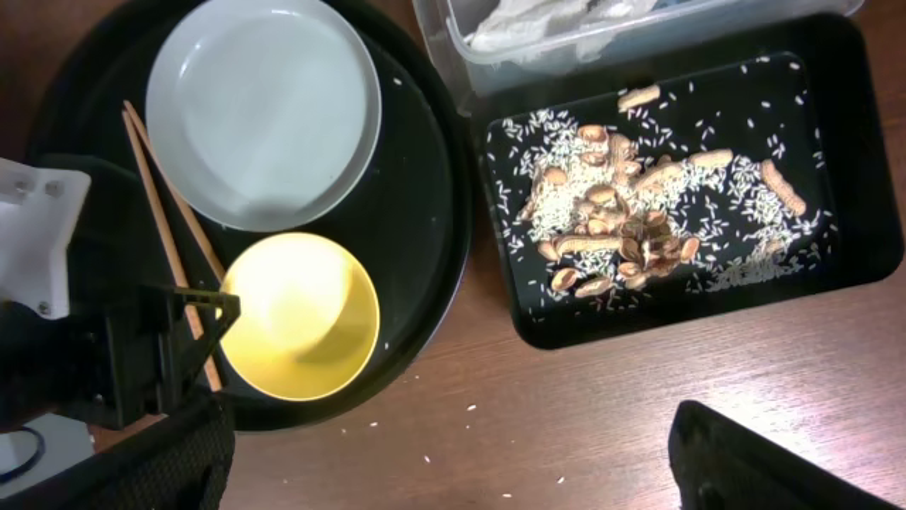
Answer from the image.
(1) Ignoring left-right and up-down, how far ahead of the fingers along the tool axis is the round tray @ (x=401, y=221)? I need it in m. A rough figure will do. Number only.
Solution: 0.27
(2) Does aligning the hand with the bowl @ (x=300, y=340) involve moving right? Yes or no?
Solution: no
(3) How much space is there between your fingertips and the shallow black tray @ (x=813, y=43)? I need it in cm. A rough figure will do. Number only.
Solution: 41
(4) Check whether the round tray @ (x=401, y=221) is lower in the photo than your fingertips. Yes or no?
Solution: no
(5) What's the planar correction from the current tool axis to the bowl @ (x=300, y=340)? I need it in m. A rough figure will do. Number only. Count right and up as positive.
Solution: -0.12, -0.15
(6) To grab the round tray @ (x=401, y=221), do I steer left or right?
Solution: left
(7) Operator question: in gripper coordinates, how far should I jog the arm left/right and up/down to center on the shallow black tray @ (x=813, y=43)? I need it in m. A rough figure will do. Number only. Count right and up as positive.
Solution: 0.27, 0.07
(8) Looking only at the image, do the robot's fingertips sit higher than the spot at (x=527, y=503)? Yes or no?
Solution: yes
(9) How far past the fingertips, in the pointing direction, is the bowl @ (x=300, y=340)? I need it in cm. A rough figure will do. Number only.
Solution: 23
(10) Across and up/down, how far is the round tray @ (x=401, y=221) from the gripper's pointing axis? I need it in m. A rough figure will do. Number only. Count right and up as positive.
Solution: -0.04, -0.06
